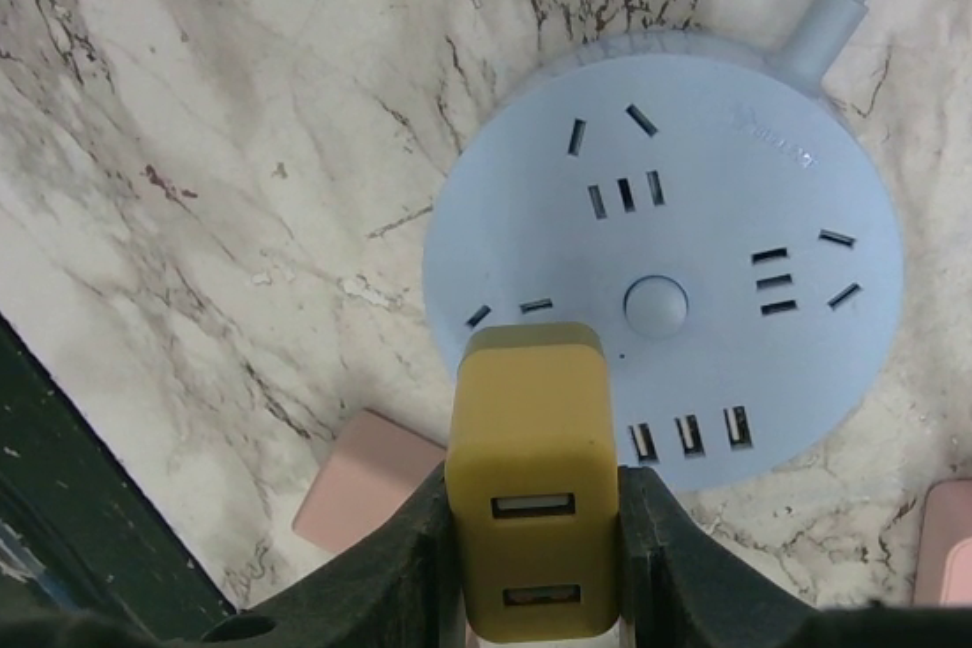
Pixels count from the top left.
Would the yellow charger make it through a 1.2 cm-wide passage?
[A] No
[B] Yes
[A]
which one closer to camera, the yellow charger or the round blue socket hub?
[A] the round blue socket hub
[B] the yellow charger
[B]
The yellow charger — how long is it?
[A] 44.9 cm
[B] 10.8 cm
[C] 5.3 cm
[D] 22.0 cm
[C]
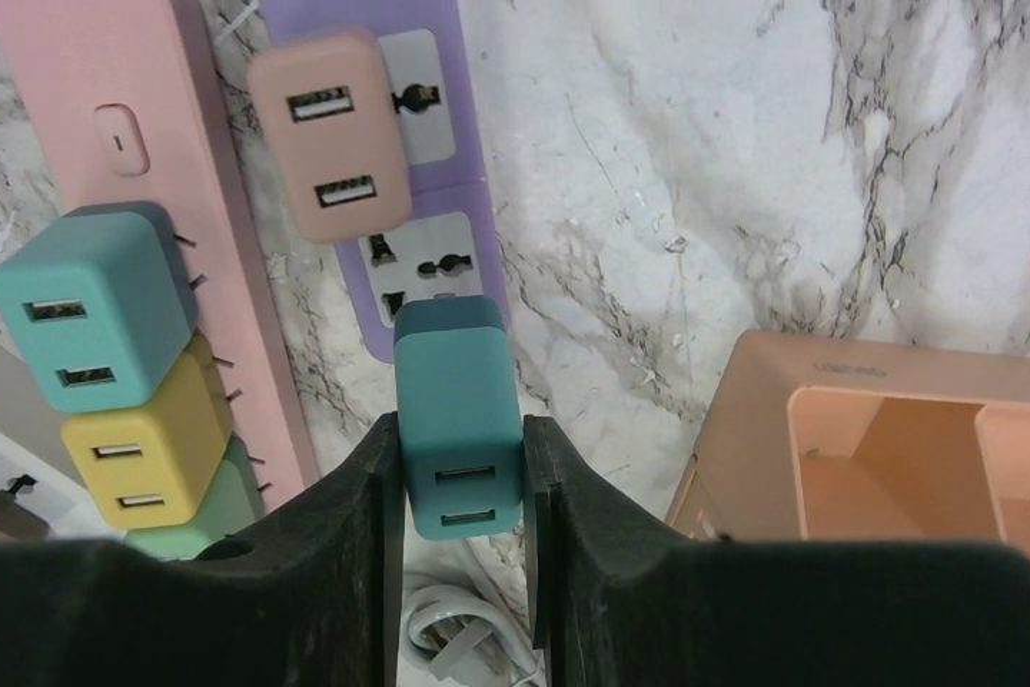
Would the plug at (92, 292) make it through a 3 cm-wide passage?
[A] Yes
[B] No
[B]
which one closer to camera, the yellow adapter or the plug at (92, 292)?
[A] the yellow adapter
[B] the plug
[B]
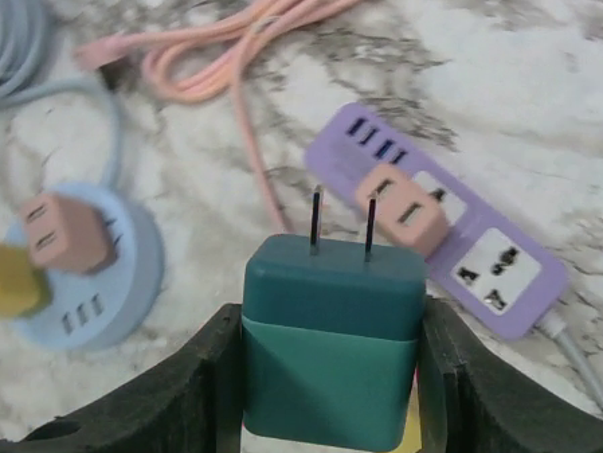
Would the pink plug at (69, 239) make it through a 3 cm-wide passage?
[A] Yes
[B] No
[B]
